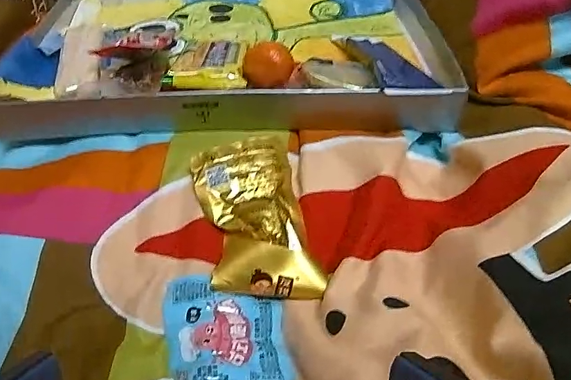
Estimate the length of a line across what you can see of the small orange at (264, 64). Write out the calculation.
Physical size ~ 3.7 cm
Edge pixels: (242, 64), (295, 64)
Apparent size = 295 - 242 = 53 px
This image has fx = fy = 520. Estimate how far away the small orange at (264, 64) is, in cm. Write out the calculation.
Distance = focal length * physical size / apparent size = 520 * 3.7 / 53 = 36.3 cm
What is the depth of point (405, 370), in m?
0.113
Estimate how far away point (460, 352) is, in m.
0.210
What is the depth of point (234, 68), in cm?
34.9
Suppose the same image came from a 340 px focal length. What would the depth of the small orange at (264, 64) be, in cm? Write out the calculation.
Distance = focal length * physical size / apparent size = 340 * 3.7 / 53 = 23.7 cm
